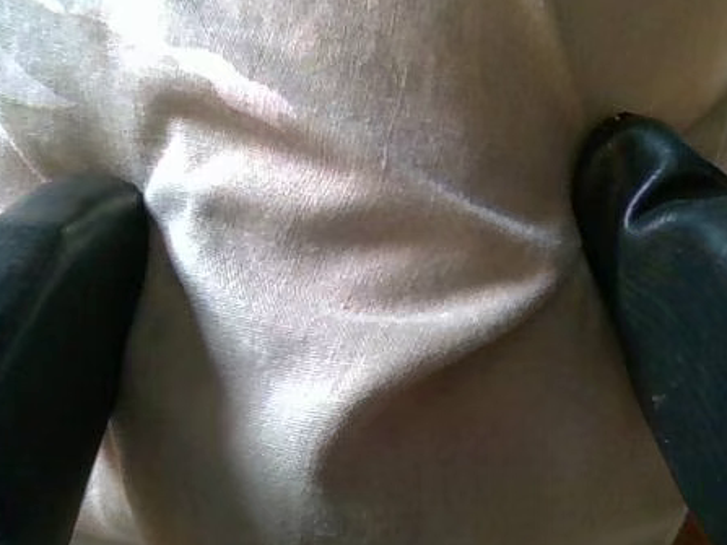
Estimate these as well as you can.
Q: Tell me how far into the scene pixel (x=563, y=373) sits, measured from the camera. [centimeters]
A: 8.5
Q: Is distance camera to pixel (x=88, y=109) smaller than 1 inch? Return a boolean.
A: false
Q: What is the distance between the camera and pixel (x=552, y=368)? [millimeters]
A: 85
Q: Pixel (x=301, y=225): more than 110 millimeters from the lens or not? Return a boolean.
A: false
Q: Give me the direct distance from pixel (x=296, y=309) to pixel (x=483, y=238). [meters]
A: 0.024
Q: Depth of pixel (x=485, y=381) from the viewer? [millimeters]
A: 80
